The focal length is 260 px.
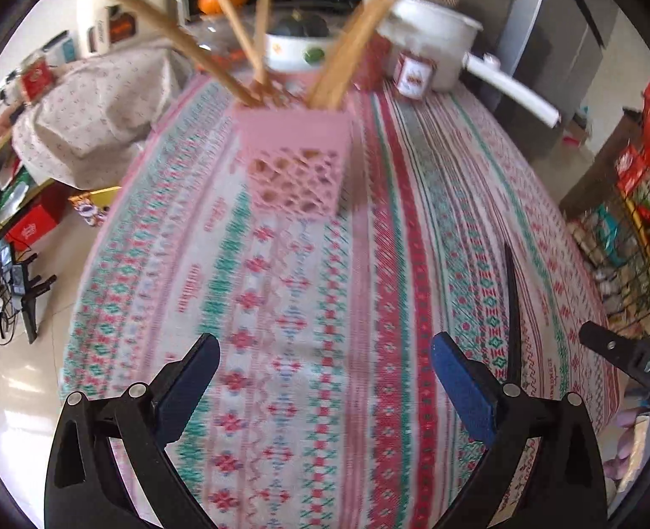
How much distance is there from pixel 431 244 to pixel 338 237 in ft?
0.27

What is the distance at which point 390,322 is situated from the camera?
0.18m

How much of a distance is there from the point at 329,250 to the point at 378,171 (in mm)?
114

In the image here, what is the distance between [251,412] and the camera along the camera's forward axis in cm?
13.9

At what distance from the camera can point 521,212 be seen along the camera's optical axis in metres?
0.26

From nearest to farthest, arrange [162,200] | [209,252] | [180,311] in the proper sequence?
[180,311] < [209,252] < [162,200]

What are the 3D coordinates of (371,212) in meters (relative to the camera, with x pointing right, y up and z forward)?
(0.041, 0.046, 0.226)

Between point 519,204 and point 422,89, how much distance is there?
21.8cm

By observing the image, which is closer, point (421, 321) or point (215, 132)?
point (421, 321)

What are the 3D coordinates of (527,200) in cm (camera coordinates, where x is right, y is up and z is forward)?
(27.8, 8.8, 27.0)

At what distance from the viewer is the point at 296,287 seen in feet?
0.61

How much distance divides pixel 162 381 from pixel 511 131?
0.91m

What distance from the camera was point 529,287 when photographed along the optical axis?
0.20 metres

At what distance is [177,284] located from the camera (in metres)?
0.18

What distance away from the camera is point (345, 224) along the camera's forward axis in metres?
0.22

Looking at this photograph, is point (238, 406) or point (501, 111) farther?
point (501, 111)

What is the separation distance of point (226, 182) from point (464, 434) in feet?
0.96

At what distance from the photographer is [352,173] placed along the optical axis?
0.25 meters

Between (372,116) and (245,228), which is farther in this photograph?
(372,116)

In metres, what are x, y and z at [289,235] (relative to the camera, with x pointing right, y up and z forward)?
(-0.029, 0.023, 0.207)

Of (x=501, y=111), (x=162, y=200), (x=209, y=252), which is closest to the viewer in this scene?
(x=209, y=252)

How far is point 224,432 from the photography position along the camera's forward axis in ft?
0.43

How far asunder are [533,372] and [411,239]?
6.49 inches
